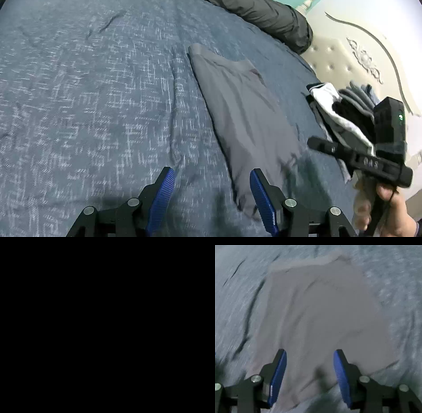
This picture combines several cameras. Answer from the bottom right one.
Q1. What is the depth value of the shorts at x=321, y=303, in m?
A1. Around 0.224 m.

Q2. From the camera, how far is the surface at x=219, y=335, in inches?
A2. 9.6 in or so.

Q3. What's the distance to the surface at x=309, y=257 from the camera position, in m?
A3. Roughly 0.288 m from the viewpoint.

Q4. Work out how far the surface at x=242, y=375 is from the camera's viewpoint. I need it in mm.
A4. The camera is 198 mm from the surface at x=242, y=375.

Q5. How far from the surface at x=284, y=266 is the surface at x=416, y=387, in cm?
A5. Straight line: 34.4 cm.

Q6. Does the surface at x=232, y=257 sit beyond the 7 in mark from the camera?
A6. Yes.

